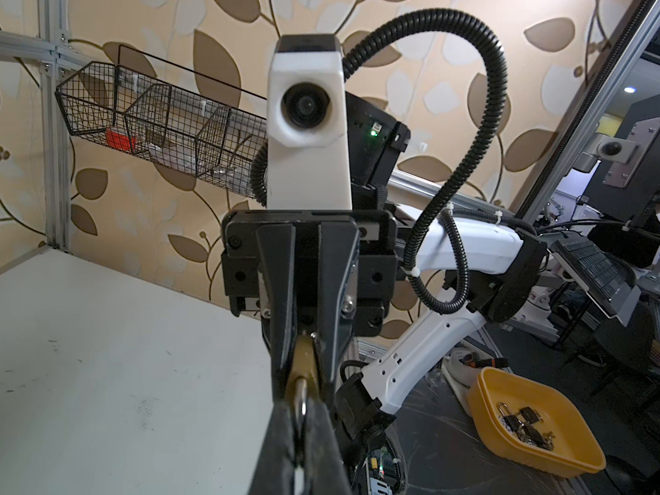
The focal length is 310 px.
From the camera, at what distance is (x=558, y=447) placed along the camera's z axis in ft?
2.395

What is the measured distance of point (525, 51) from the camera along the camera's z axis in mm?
600

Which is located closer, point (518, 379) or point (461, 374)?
point (518, 379)

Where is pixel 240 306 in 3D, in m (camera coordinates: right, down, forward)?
(-0.058, 0.035, 0.194)

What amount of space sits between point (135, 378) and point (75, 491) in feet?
0.548

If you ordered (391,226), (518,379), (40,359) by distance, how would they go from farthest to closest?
(518,379) > (40,359) > (391,226)

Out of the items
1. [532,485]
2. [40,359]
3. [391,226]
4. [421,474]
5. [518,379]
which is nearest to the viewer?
[391,226]

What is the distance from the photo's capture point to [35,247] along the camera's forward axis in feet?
2.256

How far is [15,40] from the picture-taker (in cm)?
49.1

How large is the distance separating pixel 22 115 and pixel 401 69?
76.3cm

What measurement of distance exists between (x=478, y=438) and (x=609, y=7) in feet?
2.605

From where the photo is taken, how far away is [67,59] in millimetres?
579

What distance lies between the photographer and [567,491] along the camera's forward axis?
66.8 cm

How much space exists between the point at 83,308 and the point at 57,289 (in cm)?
7.8

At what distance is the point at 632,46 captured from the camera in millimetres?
573

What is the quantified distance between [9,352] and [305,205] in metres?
0.619

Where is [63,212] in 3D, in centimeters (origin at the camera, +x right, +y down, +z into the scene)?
(-66.7, -8.2, 71.0)

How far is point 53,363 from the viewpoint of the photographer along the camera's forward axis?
1.575ft

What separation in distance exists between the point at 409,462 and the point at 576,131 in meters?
0.655

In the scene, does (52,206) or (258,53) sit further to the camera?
(52,206)

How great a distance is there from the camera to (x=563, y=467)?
2.179ft

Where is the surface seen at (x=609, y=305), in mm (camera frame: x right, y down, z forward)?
(487, 95, 596)

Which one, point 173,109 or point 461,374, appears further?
point 461,374
